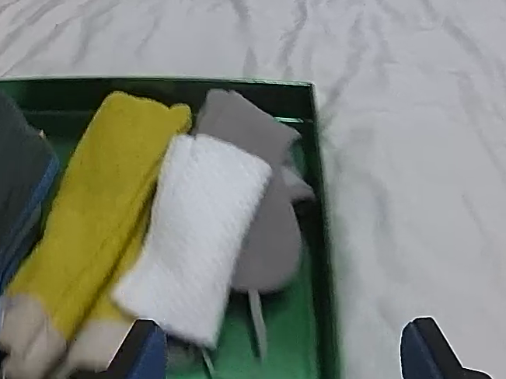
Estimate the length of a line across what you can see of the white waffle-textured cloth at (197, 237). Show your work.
True size ≈ 4.5 cm
Endpoints: (151, 220), (238, 253)
Size in pixels = √((238 − 151)² + (253 − 220)²) = 93 px
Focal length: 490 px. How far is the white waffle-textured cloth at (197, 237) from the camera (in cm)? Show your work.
Distance = focal length × true size / size in pixels = 490 × 4.5 / 93 = 23.7 cm
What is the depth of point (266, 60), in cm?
37.8
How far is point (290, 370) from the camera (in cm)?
22.1
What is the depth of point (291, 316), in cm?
24.1
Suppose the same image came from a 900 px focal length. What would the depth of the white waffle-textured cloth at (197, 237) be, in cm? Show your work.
Distance = focal length × true size / size in pixels = 900 × 4.5 / 93 = 43.5 cm
